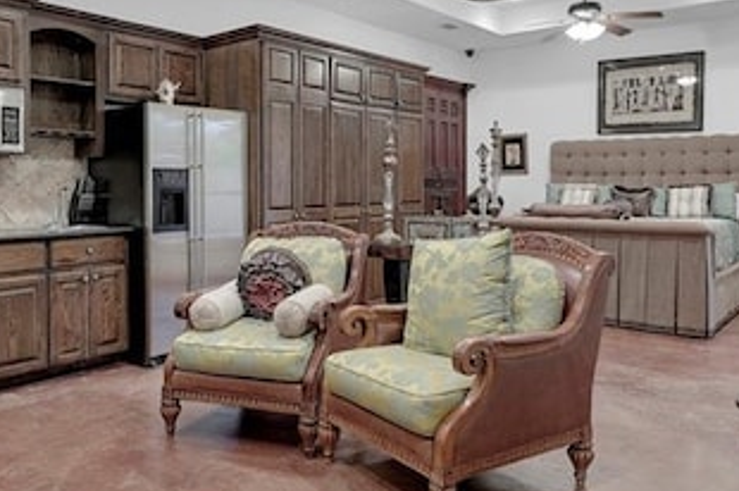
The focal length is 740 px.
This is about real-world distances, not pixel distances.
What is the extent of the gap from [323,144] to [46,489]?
350cm

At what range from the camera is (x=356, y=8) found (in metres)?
6.88

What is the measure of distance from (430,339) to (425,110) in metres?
4.94

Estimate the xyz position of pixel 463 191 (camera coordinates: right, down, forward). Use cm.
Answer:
(111, -68, 900)

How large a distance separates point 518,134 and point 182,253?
527cm

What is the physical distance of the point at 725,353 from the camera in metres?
5.25

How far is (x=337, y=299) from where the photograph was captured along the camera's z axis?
350 cm

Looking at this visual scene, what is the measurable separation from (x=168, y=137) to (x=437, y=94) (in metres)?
4.48

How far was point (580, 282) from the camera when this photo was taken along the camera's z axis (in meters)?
2.99

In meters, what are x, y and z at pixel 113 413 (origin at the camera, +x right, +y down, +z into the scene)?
(-1.32, 0.84, 3.80)

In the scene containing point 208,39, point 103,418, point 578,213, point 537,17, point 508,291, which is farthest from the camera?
point 537,17

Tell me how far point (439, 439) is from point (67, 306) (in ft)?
8.82

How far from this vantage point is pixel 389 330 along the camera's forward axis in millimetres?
3379

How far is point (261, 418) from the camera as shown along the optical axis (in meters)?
3.80

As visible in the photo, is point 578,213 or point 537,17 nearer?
point 578,213

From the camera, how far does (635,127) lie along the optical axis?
8.12 metres

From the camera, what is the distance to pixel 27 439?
3.41 m

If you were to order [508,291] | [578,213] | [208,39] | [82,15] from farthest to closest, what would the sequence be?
[578,213] > [208,39] > [82,15] > [508,291]

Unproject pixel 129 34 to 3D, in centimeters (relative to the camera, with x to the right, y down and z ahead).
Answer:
(-168, -147, 488)

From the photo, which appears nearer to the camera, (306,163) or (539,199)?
(306,163)

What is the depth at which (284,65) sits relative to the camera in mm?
5368

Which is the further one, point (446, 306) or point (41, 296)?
point (41, 296)

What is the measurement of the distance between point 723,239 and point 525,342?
4178mm
